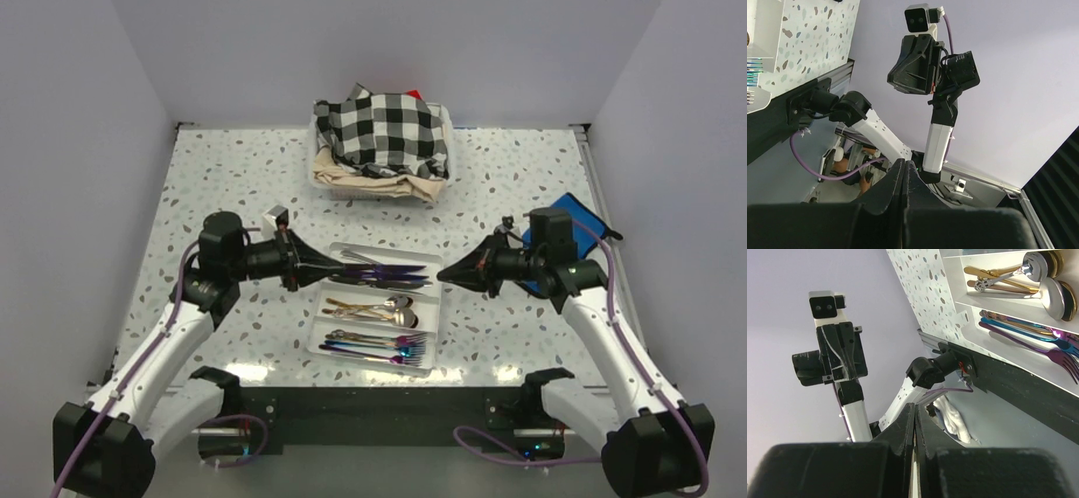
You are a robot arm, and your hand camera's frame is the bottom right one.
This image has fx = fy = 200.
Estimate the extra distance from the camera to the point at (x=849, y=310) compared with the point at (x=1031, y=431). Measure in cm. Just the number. 28.3
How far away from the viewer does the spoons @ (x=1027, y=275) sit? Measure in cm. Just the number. 23.0
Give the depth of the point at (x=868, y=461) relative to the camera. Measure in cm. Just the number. 3.2
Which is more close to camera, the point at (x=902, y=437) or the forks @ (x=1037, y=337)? point at (x=902, y=437)
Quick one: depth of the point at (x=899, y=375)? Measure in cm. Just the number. 88.1
